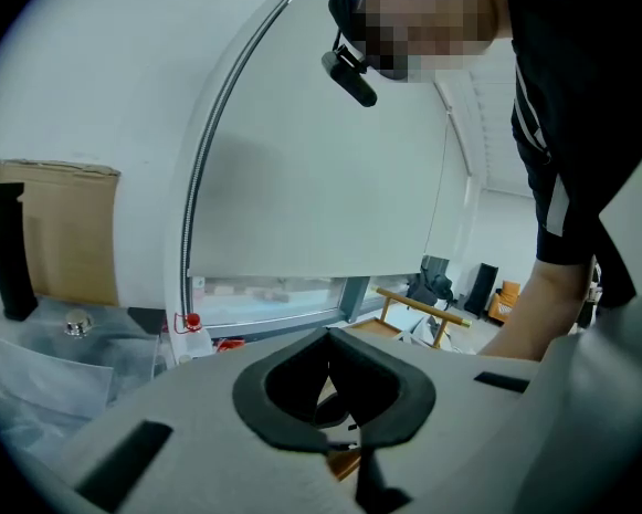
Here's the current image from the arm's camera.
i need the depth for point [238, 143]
39.4 cm
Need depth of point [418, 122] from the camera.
87.4 cm
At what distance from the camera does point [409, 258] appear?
123.1 cm
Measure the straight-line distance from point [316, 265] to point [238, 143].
51.9 cm
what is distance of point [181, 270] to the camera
41.7 cm
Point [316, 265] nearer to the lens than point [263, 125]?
no
